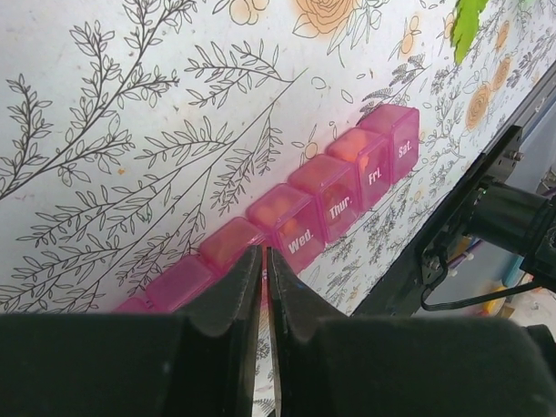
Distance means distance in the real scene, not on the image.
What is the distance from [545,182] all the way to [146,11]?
719 mm

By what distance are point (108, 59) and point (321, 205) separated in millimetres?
107

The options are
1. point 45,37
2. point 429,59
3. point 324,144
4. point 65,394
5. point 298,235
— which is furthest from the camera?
point 429,59

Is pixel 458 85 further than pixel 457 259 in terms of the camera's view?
No

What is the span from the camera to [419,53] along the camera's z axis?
220 mm

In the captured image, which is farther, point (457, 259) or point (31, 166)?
point (457, 259)

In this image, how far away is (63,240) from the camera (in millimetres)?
118

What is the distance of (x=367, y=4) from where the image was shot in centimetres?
17.3

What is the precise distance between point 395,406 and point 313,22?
0.159m

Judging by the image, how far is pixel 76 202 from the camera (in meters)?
0.116

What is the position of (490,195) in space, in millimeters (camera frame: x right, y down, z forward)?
(213, -13, 363)

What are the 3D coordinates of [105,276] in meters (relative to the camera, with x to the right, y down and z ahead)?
(-0.066, 0.026, 0.134)

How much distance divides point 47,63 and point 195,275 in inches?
3.55

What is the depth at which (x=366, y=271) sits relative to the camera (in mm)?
287

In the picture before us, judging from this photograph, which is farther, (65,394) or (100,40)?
(100,40)

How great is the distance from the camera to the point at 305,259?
0.584 feet

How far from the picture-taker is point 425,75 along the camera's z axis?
0.234 meters

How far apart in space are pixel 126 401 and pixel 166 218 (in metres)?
0.118

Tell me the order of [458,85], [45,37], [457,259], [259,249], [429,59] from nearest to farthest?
[45,37]
[259,249]
[429,59]
[458,85]
[457,259]

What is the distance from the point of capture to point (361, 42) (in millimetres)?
181

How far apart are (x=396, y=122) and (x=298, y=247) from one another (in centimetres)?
8.6

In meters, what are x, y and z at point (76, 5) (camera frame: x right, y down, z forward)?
(-0.056, -0.056, 0.097)

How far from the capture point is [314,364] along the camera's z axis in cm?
4.4
